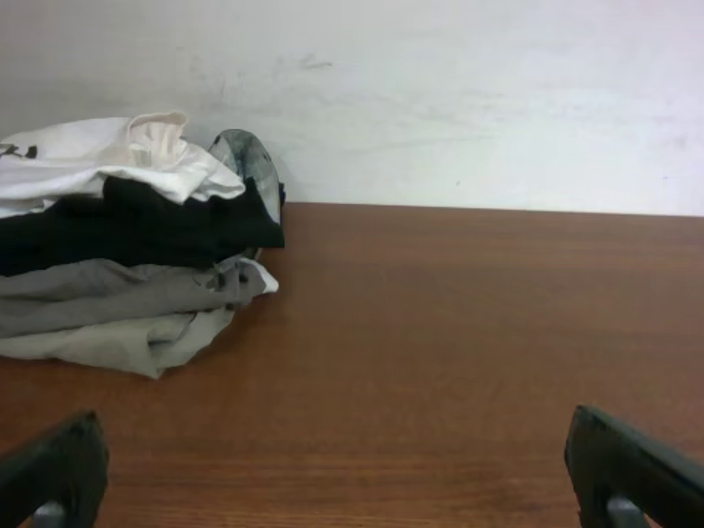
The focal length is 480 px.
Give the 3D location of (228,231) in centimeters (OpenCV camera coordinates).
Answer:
(-10.5, -2.8, 40.0)

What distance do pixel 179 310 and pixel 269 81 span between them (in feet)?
1.095

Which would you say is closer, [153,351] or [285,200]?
[153,351]

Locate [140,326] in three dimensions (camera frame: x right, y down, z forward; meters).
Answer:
(-0.148, 0.044, 0.329)

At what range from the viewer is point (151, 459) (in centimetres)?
28.6

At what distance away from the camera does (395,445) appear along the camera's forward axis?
0.999 ft

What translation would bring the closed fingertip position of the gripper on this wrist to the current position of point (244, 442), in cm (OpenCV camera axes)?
(-6.6, 8.0, 20.6)

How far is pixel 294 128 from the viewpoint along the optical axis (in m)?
0.587

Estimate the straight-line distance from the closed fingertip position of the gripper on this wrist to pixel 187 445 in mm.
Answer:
239

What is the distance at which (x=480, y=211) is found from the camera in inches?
24.80

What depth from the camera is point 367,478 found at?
0.282 m

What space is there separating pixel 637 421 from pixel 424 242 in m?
0.281

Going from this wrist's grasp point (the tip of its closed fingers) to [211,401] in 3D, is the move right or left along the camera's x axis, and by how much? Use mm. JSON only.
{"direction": "left", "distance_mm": 95}

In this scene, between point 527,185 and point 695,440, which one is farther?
point 527,185

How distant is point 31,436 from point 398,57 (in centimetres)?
49.9

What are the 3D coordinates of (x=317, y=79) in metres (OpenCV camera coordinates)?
(-0.041, -0.216, 0.559)

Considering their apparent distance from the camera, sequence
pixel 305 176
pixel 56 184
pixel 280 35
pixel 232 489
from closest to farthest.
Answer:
1. pixel 232 489
2. pixel 56 184
3. pixel 280 35
4. pixel 305 176

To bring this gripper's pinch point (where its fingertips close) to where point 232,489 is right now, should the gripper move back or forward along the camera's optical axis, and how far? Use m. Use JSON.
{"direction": "forward", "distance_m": 0.177}

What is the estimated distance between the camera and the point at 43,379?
0.340 meters

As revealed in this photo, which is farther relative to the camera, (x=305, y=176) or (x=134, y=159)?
(x=305, y=176)

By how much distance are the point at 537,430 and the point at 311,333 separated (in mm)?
184

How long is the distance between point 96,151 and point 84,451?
0.420 m

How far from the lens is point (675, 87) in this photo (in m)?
0.563

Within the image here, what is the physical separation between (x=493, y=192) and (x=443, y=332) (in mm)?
288

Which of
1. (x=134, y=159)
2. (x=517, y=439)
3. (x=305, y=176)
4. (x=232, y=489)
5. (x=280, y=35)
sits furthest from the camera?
(x=305, y=176)

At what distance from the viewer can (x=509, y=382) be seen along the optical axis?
1.184 feet

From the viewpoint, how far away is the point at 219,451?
0.294m
